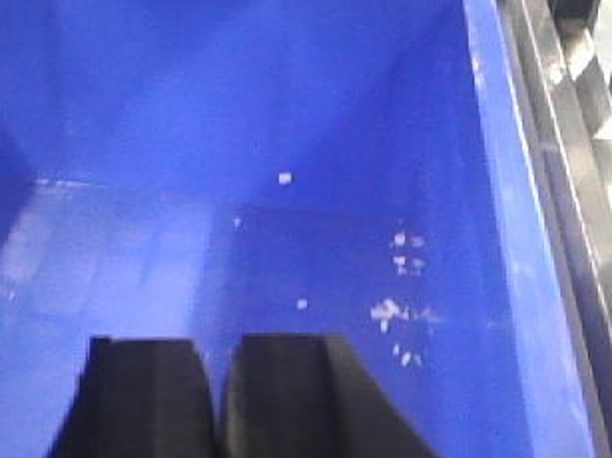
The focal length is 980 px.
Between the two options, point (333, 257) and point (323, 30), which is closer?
point (323, 30)

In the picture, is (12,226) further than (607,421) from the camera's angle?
Yes

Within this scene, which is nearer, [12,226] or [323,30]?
[323,30]

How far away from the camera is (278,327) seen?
0.54 m

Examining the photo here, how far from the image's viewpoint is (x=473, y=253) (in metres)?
0.42

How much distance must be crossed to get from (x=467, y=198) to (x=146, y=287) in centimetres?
20.2

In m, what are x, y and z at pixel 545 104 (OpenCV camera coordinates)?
(0.172, -0.091, 0.733)

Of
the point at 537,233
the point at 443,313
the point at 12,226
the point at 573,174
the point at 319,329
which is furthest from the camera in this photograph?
the point at 573,174

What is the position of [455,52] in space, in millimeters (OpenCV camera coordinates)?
(77, -92, 516)

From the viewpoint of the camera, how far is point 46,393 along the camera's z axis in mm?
495

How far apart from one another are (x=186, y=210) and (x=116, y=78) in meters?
0.09

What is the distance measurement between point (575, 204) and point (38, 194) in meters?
0.33

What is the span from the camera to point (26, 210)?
0.60 m

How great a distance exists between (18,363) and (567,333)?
0.29 meters

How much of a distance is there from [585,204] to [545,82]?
0.15m

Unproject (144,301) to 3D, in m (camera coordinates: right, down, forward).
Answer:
(-0.089, 0.040, 0.548)

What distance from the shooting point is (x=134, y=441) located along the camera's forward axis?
9.4 centimetres

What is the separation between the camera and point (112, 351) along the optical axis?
0.356ft

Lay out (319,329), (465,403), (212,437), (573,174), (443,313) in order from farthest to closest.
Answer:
(573,174), (319,329), (443,313), (465,403), (212,437)

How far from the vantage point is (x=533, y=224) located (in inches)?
14.62

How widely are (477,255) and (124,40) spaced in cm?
25.2

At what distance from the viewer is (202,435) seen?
9.7 centimetres

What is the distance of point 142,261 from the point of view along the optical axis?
572 mm
